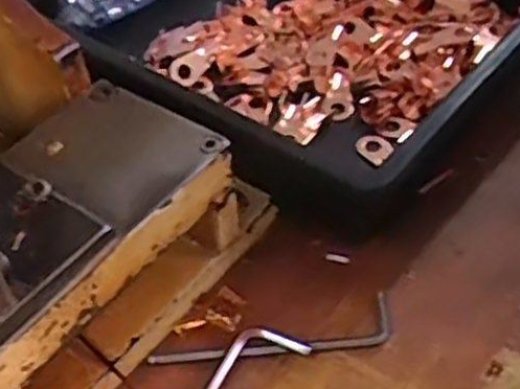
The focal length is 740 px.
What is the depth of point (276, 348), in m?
0.364
